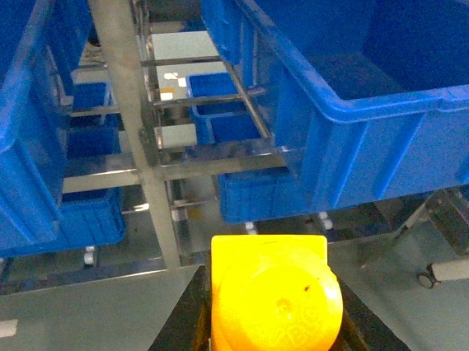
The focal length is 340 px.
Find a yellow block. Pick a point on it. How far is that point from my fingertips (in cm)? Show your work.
Where the fingertips would meet: at (261, 281), depth ~ 10.0 cm
Yellow block: at (277, 300), depth ~ 6.7 cm
Forward = object depth - fingertip depth = 6.7 - 10.0 = -3.3 cm
Right of the fingertips ~ 0.0 cm
Down from the fingertips ~ -0.4 cm
Total distance = sqrt(forward**2 + right**2 + down**2) = sqrt((-3.3)**2 + 0.0**2 + (-0.4)**2) = 3.3 cm
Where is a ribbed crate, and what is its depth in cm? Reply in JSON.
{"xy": [370, 90], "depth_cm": 67.0}
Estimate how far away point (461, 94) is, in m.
0.33
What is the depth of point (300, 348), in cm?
6.6
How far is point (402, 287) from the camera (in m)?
1.13
